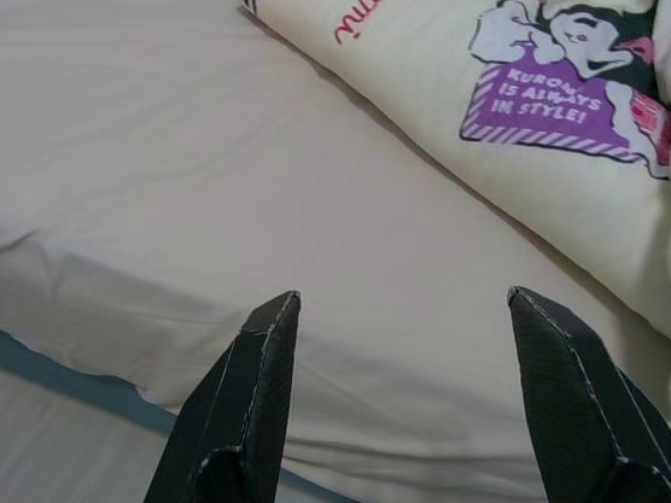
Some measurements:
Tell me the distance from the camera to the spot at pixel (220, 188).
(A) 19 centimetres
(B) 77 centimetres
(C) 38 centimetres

C

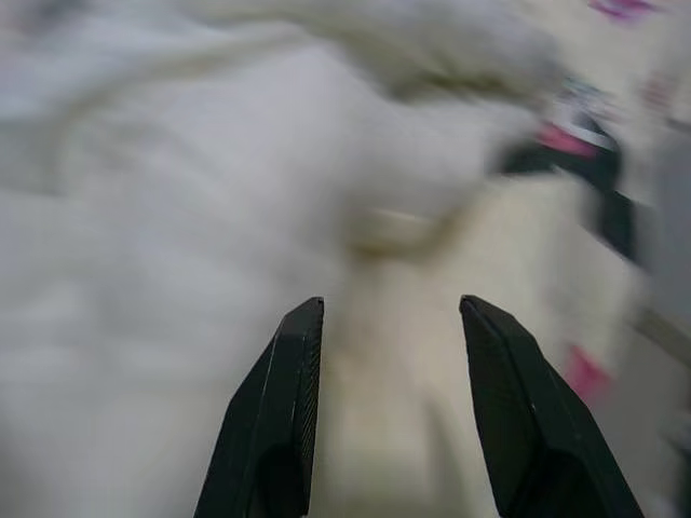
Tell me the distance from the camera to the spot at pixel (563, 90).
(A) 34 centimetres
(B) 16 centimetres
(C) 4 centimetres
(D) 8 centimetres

A

